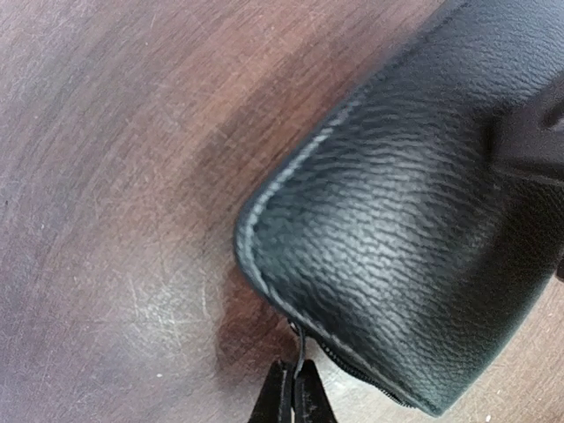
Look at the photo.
**Question:** Depth estimate for the spot at pixel (372, 363), please. Measure in cm.
**Answer:** 7.8 cm.

**Question:** Tell me how far into the scene the spot at pixel (314, 332) sits, measured from the camera. Measure in cm.
**Answer:** 7.6 cm.

**Question:** Depth estimate for the spot at pixel (525, 253), please. Measure in cm.
**Answer:** 8.0 cm.

**Question:** From this vantage point, how far off is the spot at pixel (304, 198)? Measure in cm.
**Answer:** 7.3 cm.

**Question:** So how far away from us is the spot at pixel (385, 332) in this picture? Measure in cm.
**Answer:** 7.7 cm.

